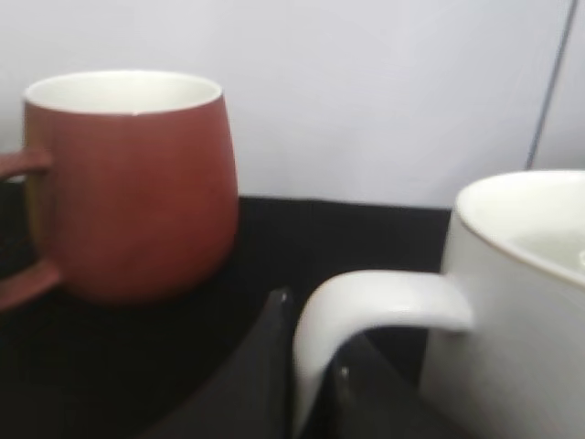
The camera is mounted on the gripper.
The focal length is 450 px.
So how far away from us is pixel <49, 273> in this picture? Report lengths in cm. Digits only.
20.2
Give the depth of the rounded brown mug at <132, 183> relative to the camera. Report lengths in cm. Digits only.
19.2
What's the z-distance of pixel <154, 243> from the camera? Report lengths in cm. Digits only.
20.2
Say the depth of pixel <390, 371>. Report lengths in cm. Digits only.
8.0
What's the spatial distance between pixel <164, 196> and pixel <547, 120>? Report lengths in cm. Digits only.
25.8
